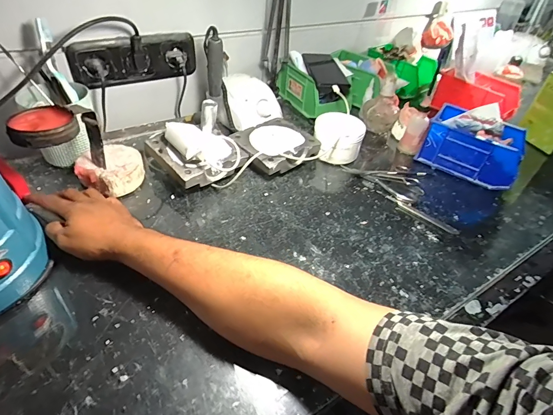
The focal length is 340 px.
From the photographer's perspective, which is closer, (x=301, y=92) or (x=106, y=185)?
(x=106, y=185)

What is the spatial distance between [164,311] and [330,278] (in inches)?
8.08

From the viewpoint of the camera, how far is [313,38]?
1.005 meters

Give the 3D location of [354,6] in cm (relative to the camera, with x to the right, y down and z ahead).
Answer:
(19.8, -51.0, 86.4)

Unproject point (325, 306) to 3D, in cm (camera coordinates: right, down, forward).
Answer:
(4.6, 9.2, 31.7)

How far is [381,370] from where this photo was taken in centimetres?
26.2

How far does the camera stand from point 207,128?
1.953 feet

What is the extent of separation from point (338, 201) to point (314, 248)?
0.117 metres

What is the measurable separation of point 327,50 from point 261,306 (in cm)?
87.0

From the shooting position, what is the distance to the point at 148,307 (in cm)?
38.9

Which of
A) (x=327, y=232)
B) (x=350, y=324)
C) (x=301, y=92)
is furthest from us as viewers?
(x=301, y=92)

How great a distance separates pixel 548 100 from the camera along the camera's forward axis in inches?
27.03

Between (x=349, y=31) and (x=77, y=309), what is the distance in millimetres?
891

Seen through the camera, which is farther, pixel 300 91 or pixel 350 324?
pixel 300 91

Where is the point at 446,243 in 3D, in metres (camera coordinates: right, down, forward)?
(0.251, 0.053, 0.502)

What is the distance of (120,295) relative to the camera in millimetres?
399

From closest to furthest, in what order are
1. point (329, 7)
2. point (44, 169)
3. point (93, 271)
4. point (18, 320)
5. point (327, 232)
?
point (18, 320), point (93, 271), point (327, 232), point (44, 169), point (329, 7)

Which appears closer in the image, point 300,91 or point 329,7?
point 300,91

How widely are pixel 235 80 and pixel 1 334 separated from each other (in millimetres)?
560

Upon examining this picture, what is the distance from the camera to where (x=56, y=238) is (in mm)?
407

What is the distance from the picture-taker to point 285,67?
2.558ft

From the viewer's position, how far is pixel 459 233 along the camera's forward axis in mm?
514

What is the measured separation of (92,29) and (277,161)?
38.2 cm
